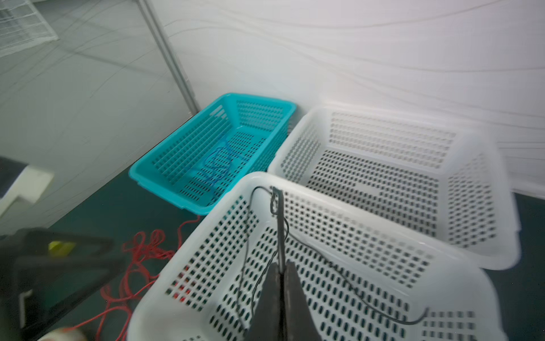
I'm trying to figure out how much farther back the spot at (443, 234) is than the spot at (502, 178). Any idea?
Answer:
5.0 centimeters
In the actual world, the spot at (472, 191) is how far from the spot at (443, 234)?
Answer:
8.4 centimeters
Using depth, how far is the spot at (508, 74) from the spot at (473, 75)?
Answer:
4.1 centimeters
